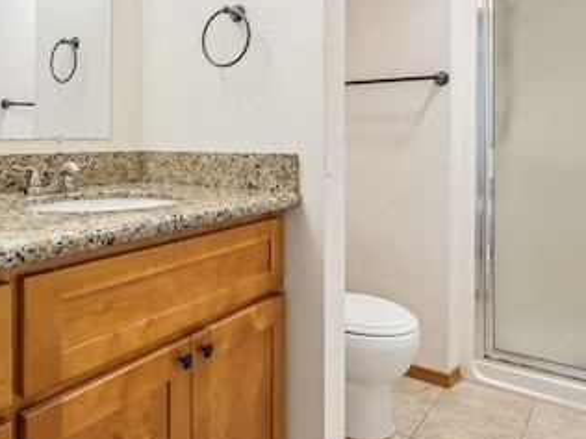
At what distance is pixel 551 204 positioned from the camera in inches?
96.3

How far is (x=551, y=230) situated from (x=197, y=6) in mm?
1829

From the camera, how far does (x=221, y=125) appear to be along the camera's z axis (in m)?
1.44

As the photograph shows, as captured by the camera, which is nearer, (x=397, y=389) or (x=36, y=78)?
(x=36, y=78)

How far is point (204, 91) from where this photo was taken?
1.46 metres

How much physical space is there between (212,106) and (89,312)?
0.80 meters

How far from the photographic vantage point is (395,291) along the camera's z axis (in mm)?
2510

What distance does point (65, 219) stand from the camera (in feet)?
2.92

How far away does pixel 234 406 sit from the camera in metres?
1.21

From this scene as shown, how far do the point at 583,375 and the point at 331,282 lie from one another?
1.56 meters

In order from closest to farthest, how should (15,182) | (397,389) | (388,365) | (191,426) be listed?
(191,426), (15,182), (388,365), (397,389)

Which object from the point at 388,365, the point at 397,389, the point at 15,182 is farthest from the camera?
the point at 397,389

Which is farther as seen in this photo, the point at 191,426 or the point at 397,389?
the point at 397,389

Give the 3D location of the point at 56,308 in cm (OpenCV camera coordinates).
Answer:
(-36, 14, 76)

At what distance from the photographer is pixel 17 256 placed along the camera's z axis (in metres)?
0.67

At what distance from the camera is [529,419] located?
2243 mm

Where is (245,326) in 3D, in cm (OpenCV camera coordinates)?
(-12, 24, 121)

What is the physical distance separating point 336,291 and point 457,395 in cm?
124

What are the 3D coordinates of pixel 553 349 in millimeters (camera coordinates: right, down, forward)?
(1061, 516, 2503)

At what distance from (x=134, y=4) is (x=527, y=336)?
216cm

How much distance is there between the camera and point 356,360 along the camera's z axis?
6.00ft

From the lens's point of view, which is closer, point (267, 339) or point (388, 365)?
point (267, 339)

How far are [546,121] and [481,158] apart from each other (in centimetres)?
30
